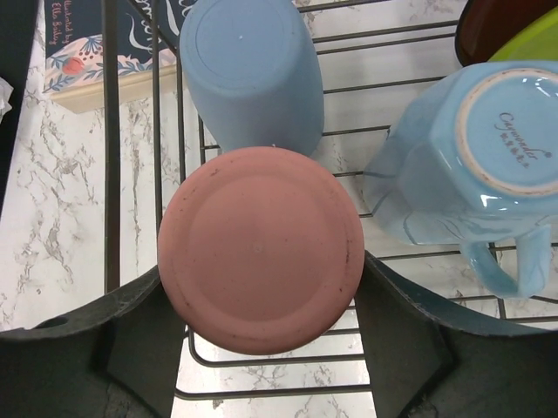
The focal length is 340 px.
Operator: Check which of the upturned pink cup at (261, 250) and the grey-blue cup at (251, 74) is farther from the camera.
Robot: grey-blue cup
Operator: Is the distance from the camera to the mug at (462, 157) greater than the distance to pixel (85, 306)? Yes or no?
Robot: yes
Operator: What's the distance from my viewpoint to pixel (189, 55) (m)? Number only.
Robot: 0.141
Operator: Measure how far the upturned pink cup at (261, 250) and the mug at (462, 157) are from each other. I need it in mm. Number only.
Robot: 80
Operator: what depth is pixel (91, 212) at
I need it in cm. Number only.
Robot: 27.5
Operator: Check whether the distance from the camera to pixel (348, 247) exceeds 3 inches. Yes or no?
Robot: yes
